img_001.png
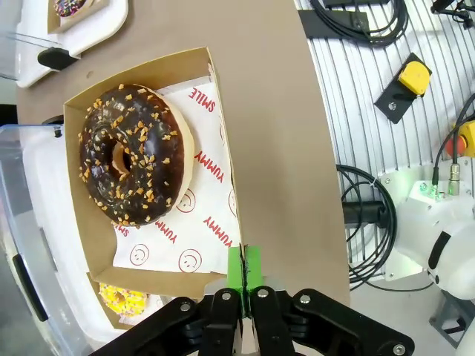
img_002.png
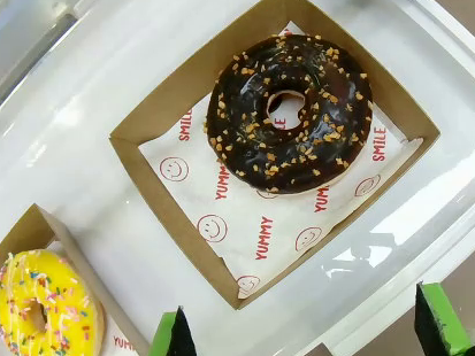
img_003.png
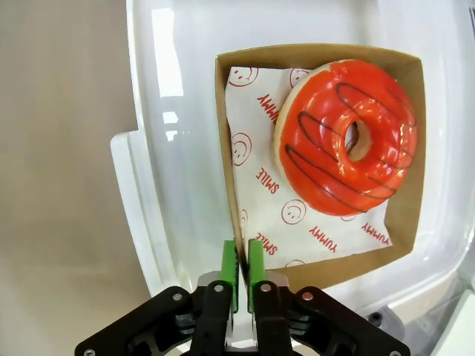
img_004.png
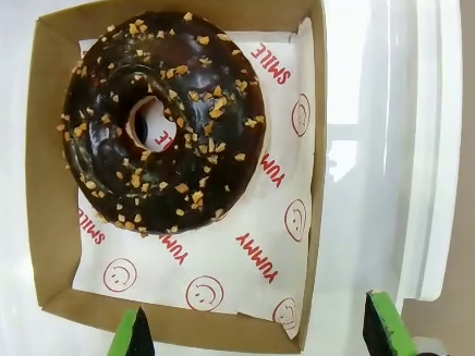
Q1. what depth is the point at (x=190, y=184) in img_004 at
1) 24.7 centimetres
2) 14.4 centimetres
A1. 2) 14.4 centimetres

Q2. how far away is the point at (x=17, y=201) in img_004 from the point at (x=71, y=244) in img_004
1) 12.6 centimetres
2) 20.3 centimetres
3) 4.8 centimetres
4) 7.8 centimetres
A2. 3) 4.8 centimetres

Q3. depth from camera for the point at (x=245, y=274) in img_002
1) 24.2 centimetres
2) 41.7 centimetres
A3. 1) 24.2 centimetres

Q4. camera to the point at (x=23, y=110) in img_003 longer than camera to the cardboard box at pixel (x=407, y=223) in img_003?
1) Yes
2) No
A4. 2) No

